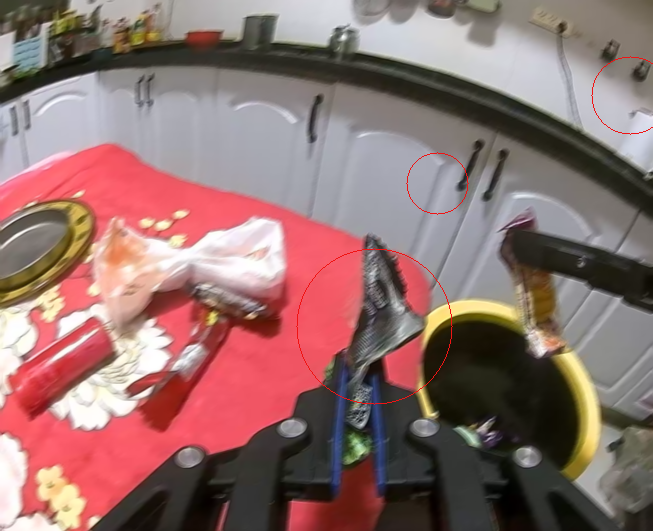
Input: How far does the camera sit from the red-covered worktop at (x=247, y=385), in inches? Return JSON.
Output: {"estimate_in": 8.3}
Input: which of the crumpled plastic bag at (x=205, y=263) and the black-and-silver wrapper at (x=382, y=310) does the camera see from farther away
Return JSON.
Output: {"estimate": "crumpled plastic bag"}
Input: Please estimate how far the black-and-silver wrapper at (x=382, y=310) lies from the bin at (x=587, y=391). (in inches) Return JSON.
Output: {"estimate_in": 15.8}
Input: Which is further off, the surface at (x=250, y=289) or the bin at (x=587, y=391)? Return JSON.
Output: {"estimate": "bin at (x=587, y=391)"}
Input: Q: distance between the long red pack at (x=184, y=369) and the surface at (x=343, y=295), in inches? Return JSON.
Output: {"estimate_in": 6.2}
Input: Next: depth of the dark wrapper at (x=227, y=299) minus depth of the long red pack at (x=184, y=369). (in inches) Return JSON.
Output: {"estimate_in": 2.0}
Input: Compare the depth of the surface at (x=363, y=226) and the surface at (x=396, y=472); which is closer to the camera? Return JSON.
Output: {"estimate": "surface at (x=396, y=472)"}
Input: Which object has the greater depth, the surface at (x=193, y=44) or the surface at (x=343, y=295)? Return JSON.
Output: {"estimate": "surface at (x=193, y=44)"}
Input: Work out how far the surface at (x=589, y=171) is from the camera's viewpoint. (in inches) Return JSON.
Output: {"estimate_in": 20.1}
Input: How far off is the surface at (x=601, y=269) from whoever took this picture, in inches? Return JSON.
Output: {"estimate_in": 4.3}
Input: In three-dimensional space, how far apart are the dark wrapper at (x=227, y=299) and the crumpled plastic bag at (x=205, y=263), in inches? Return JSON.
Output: {"estimate_in": 1.5}
